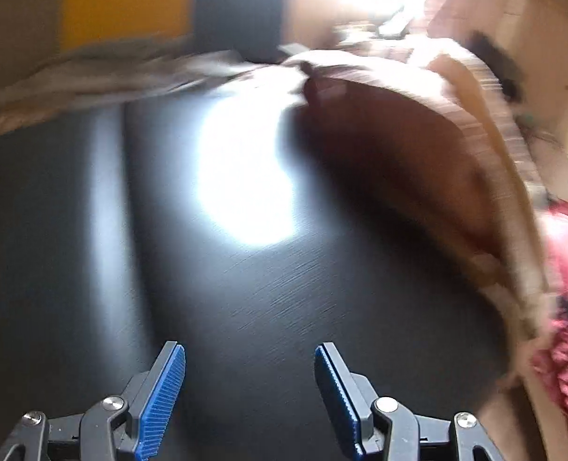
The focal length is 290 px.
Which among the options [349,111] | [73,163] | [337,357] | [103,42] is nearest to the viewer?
[337,357]

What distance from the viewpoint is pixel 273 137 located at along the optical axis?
0.364m

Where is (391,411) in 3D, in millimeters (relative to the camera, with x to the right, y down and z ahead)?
(33, 51, 69)

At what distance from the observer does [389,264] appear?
266mm

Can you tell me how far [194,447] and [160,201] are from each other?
7.95 inches

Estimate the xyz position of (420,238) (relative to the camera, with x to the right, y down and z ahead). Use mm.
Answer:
(158, 5, 309)

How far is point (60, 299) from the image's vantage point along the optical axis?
0.518 ft

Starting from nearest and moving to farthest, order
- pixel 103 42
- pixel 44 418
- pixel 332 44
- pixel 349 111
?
pixel 44 418 < pixel 349 111 < pixel 103 42 < pixel 332 44

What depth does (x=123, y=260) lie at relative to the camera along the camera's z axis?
0.195 meters

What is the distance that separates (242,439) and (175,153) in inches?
11.03

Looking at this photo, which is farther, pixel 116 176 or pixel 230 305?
pixel 116 176

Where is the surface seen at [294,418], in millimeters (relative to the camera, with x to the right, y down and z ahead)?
(9, 117, 154)

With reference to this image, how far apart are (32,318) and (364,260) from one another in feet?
0.924

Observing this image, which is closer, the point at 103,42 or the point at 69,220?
the point at 69,220

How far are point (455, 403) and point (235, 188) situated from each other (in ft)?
0.942

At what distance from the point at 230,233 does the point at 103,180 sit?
0.143 metres

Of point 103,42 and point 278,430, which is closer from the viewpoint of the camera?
point 278,430

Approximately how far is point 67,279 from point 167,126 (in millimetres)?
234

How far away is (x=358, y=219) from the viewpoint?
0.972 ft

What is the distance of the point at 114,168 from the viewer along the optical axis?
257 mm

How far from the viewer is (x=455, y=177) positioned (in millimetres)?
295

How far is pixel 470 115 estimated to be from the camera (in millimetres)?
276

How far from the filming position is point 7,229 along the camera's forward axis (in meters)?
0.176
